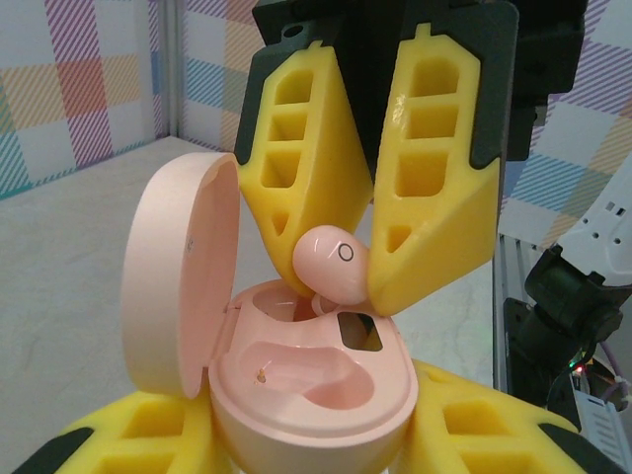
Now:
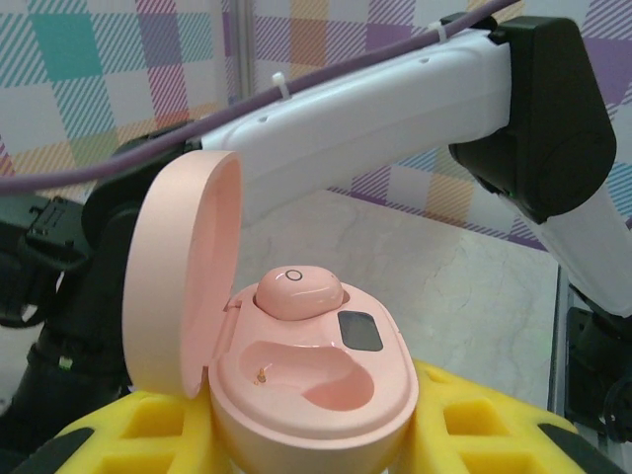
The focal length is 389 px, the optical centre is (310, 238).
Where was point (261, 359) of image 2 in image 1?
moved
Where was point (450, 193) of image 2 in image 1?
hidden
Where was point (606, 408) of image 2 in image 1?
[549, 401]
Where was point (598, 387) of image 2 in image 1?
[537, 378]
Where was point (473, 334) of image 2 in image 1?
[419, 327]
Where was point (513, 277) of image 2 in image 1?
hidden
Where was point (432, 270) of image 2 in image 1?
hidden
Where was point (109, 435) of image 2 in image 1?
on the gripper
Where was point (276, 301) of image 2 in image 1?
moved
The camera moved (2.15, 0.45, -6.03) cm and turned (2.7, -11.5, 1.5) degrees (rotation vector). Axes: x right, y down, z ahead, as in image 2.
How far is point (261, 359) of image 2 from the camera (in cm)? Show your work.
Match in image 1: it moved, so can't triangulate
Estimated depth ≈ 7.5 cm
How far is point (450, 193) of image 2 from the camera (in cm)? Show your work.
Match in image 1: hidden, so can't triangulate
Estimated depth ≈ 79.5 cm
